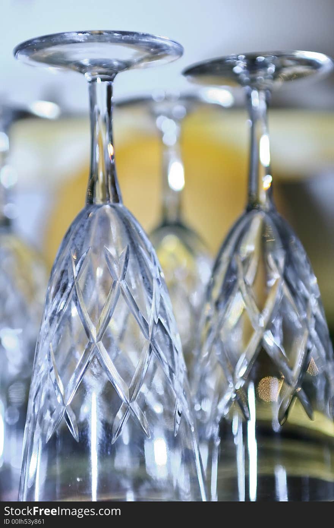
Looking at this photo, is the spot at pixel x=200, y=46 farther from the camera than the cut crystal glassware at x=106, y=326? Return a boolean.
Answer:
True
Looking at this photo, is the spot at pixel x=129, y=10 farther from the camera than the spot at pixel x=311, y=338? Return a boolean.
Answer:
True
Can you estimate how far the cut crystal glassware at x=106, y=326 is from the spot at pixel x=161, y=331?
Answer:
~0.021 meters.
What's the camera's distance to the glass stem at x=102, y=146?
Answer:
~0.351 meters.
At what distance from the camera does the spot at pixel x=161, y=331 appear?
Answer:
~0.346 meters.
